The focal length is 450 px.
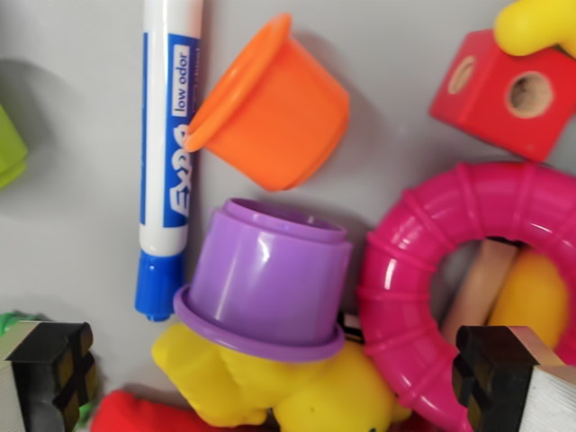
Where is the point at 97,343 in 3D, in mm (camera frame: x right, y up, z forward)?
(-83, -53, 194)

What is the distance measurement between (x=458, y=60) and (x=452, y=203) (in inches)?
1.93

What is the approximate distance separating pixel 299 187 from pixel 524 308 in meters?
0.092

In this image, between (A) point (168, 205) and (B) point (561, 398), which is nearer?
(B) point (561, 398)

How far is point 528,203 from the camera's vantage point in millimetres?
142

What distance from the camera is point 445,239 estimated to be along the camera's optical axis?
15.2 centimetres

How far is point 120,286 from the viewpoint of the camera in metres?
0.187

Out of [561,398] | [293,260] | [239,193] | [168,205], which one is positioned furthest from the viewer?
[239,193]

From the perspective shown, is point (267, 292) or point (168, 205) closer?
point (267, 292)

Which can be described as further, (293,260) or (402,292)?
(402,292)

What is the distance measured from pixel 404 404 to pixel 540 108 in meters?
0.104

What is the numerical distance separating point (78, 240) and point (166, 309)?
46 millimetres

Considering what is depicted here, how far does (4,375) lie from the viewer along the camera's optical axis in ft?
0.283

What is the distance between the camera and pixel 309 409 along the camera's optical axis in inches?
6.43

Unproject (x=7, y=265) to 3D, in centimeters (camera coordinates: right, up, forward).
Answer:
(-11.5, -2.0, 18.5)

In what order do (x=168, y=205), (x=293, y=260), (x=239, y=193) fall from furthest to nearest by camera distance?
(x=239, y=193) → (x=168, y=205) → (x=293, y=260)

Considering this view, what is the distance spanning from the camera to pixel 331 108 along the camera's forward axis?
0.132m

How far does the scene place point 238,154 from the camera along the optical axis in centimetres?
13.3

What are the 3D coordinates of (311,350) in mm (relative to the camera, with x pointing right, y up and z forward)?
(5, -40, 137)

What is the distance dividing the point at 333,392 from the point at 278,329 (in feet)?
0.148

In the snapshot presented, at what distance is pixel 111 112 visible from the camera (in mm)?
168

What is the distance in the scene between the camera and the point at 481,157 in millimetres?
172

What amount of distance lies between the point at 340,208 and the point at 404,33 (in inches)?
2.61
